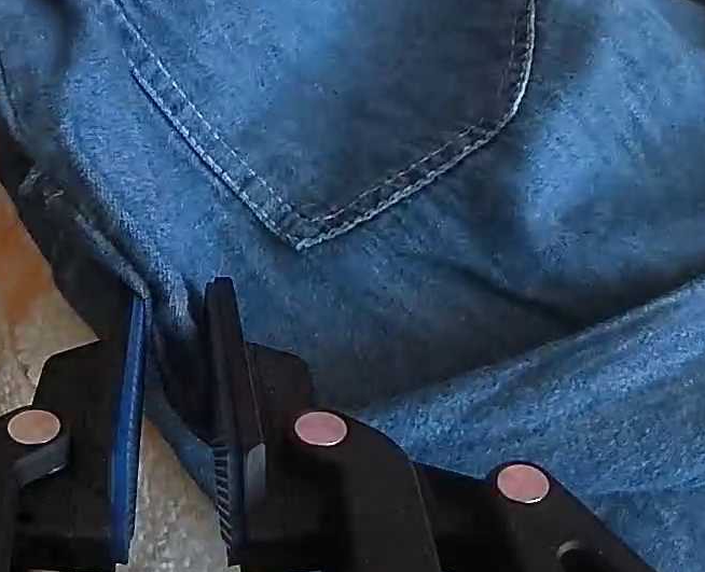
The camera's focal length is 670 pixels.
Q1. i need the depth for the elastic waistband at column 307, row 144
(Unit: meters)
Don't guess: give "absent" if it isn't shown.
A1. absent

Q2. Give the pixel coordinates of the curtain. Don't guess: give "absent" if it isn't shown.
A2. absent

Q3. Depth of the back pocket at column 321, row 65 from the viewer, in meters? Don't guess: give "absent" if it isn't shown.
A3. Approx. 0.147 metres.

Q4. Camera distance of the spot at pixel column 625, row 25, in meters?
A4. Approx. 0.142 metres.

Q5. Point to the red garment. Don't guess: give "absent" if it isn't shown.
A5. absent

